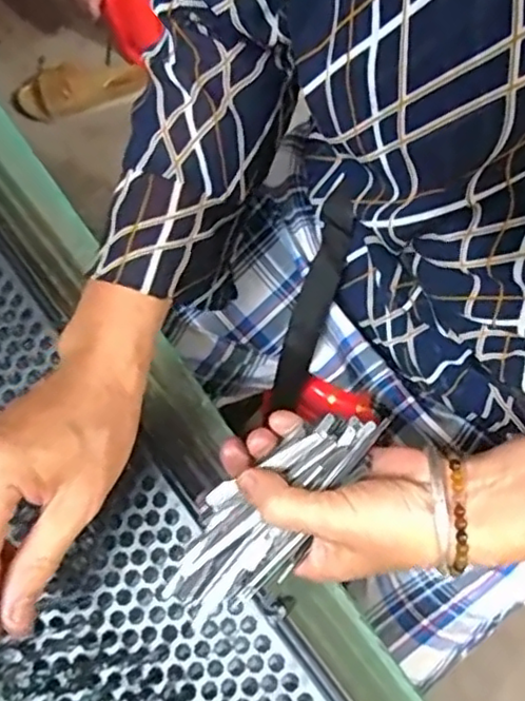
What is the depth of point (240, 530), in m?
0.34
